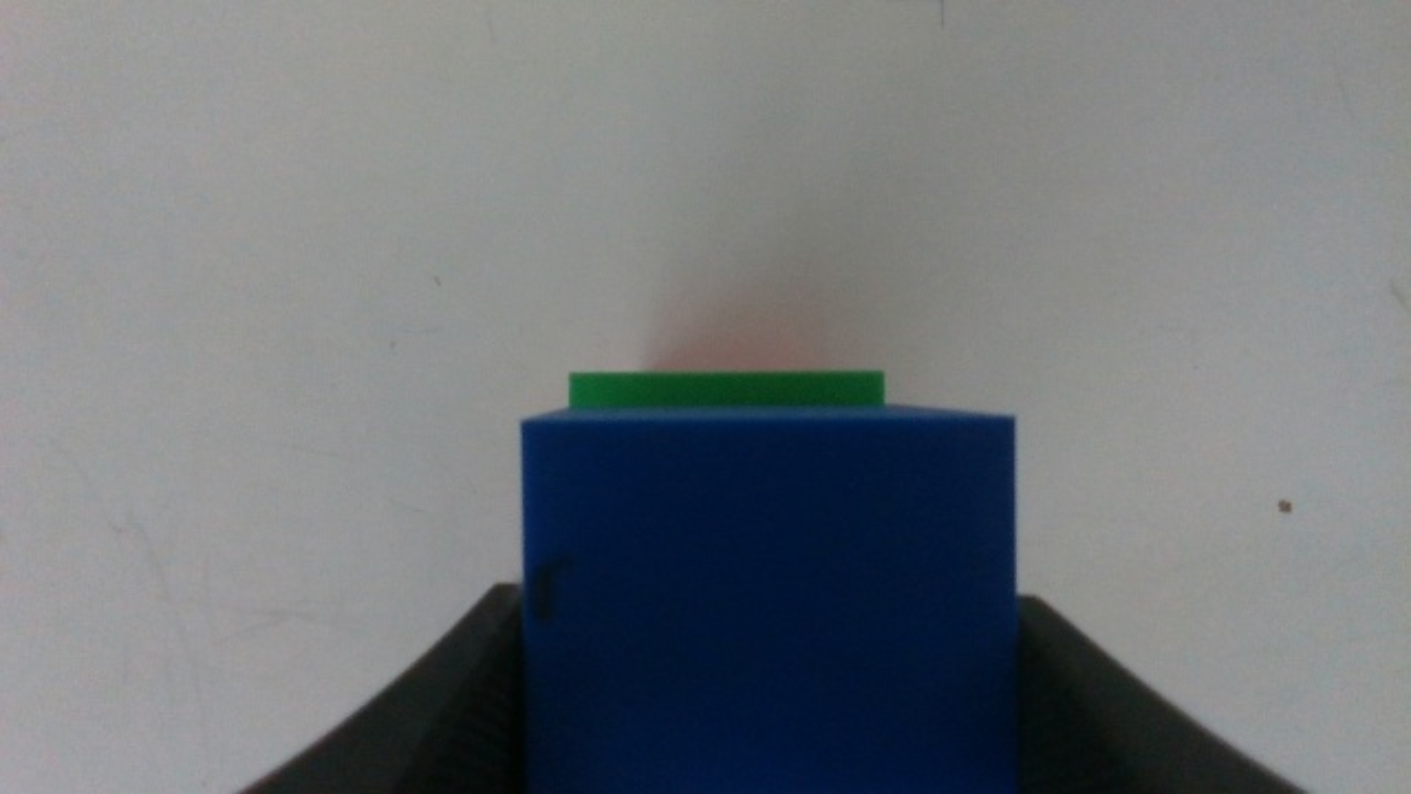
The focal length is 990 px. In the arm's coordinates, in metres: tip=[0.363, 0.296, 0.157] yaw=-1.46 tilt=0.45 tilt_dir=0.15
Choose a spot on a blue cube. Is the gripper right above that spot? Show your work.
Blue cube: pixel (768, 596)
Going straight down, the gripper lands at: (752, 671)
Offset right in the image ~ 0.001 m
Offset up in the image ~ 0.010 m
Image right, in the arm's axes = (cos(yaw), sin(yaw)) = (cos(-1.46), sin(-1.46)) = (0.111, -0.994)
Image up, in the arm's axes = (-sin(yaw), cos(yaw)) = (0.994, 0.111)
Move = offset right * image right + offset up * image up = 0.001 * (0.111, -0.994) + 0.010 * (0.994, 0.111) = (0.010, 0.000) m
New position = tip + move = (0.363, 0.296) + (0.010, 0.000) = (0.373, 0.296) m
Distance to move = sqrt(0.010**2 + 0.000**2) = 0.010 m
Lined up (within 0.02 m)? 0.010 < 0.02, so yes
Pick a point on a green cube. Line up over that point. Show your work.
Green cube: pixel (724, 389)
Going straight down, the gripper lands at: (752, 671)
Offset right in the image ~ -0.004 m
Offset up in the image ~ 0.048 m
Image right, in the arm's axes = (cos(yaw), sin(yaw)) = (cos(-1.46), sin(-1.46)) = (0.111, -0.994)
Image up, in the arm's axes = (-sin(yaw), cos(yaw)) = (0.994, 0.111)
Move = offset right * image right + offset up * image up = -0.004 * (0.111, -0.994) + 0.048 * (0.994, 0.111) = (0.047, 0.009) m
New position = tip + move = (0.363, 0.296) + (0.047, 0.009) = (0.410, 0.305) m
Distance to move = sqrt(0.047**2 + 0.009**2) = 0.048 m
Lined up to begin with (within 0.02 m)? 0.048 >= 0.02, so no
